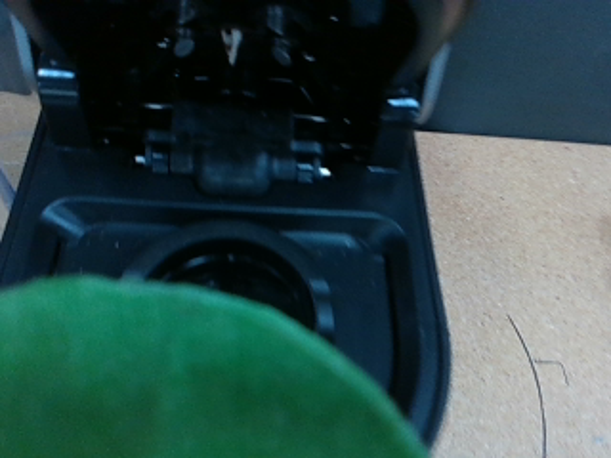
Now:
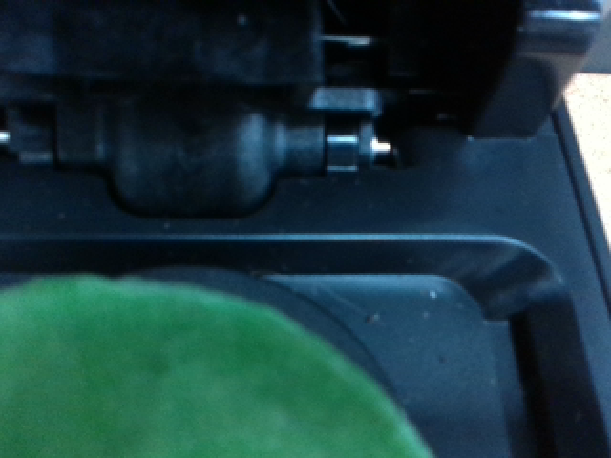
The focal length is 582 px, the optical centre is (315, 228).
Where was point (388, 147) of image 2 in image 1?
[329, 172]
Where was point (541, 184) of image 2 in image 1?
[401, 192]
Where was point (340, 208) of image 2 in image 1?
[303, 199]
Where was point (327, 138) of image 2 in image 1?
[297, 165]
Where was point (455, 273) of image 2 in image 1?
[357, 233]
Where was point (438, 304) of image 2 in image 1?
[350, 249]
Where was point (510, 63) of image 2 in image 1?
[382, 134]
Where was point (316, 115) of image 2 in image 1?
[292, 154]
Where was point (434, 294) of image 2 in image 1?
[348, 244]
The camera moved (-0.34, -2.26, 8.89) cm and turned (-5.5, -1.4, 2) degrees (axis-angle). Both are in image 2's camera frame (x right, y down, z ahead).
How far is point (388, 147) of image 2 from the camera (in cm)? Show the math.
Same point in image 1: (329, 172)
Lens distortion: small
Without the rotation = (329, 172) rotated by (5.5, 1.4, -2) degrees = (341, 114)
Parallax in x = 341 - 388 = -47 px
Pixels from centre = 341 - 315 = 26 px
Depth = (focal length × move right - pixels from centre × move ahead) / parallax = (582 × (-0.34) - 26 × 8.89) / (-47) = (-197.88 - 231.14) / (-47) = -429.02 / (-47) = 9.1 cm
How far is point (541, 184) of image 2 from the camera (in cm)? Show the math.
Same point in image 1: (401, 192)
Lens distortion: small
Without the rotation = (401, 192) rotated by (5.5, 1.4, -2) degrees = (414, 132)
Parallax in x = 414 - 541 = -127 px
Pixels from centre = 414 - 315 = 99 px
Depth = (focal length × move right - pixels from centre × move ahead) / parallax = (582 × (-0.34) - 99 × 8.89) / (-127) = (-197.88 - 880.11) / (-127) = -1077.99 / (-127) = 8.5 cm
